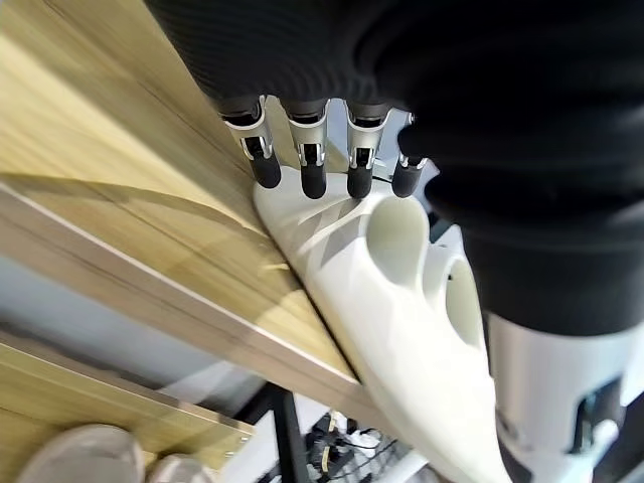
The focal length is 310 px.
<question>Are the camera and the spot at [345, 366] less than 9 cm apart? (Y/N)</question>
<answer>N</answer>
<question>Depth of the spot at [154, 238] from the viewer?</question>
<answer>11.7 cm</answer>
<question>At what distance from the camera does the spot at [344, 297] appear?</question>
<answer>15.4 cm</answer>
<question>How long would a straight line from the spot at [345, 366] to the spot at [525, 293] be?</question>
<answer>11.0 cm</answer>
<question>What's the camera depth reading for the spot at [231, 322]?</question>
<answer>12.3 cm</answer>
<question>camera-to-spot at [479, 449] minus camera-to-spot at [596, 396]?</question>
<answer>8.2 cm</answer>
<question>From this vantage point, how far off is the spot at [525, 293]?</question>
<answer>6.2 cm</answer>
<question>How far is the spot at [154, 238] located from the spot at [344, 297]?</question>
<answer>8.5 cm</answer>
